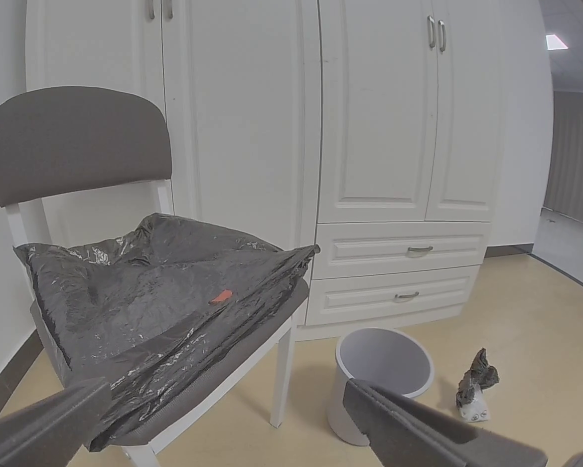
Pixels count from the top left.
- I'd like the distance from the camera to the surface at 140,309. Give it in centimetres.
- About 25.1 centimetres.
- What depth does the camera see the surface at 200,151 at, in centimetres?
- About 61.3 centimetres.
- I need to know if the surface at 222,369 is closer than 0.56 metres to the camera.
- Yes.
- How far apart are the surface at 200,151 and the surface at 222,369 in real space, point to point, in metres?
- About 0.533 metres.
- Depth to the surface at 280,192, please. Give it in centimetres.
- About 70.5 centimetres.
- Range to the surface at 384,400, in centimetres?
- About 7.6 centimetres.
